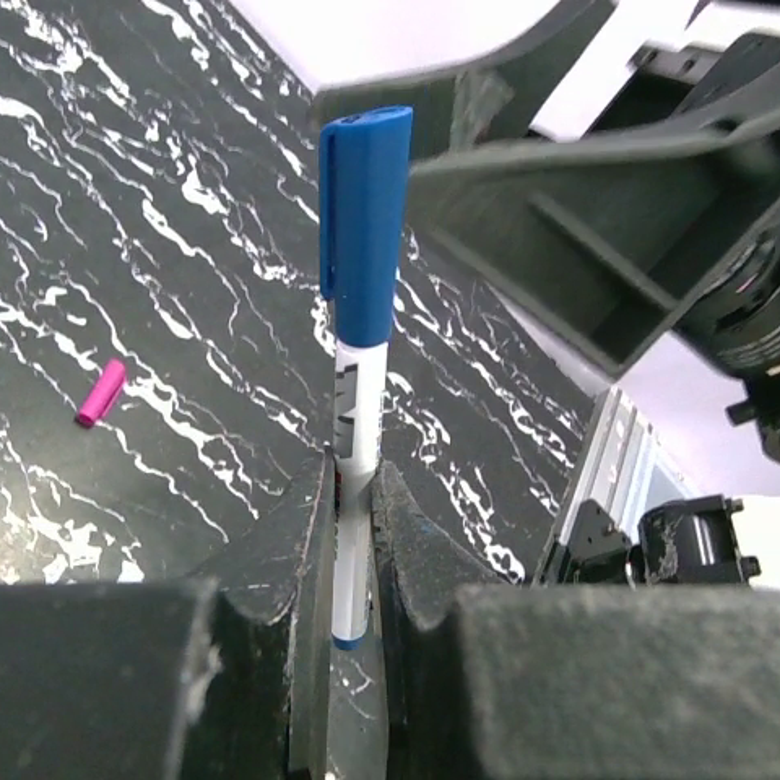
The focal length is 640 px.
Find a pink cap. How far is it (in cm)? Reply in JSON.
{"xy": [109, 382], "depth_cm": 37.2}
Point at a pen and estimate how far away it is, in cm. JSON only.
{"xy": [363, 150], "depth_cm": 9.8}
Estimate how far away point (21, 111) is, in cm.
43.5
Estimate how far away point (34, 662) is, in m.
0.03
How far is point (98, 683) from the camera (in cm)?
3.1
